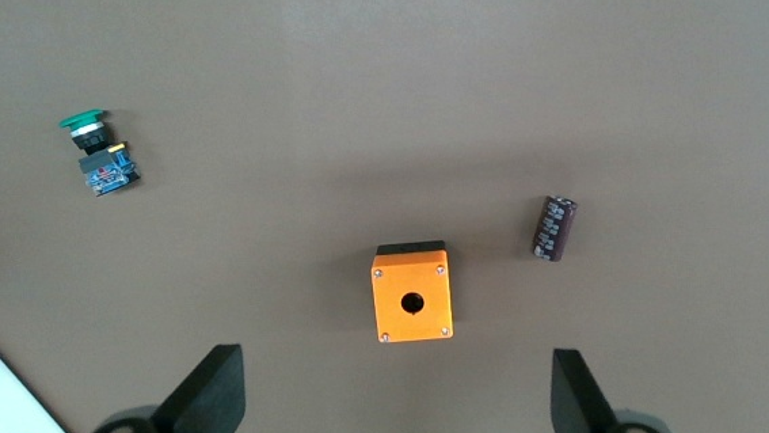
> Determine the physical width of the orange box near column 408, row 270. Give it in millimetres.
72 mm.
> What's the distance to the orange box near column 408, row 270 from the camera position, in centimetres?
49.2 cm.
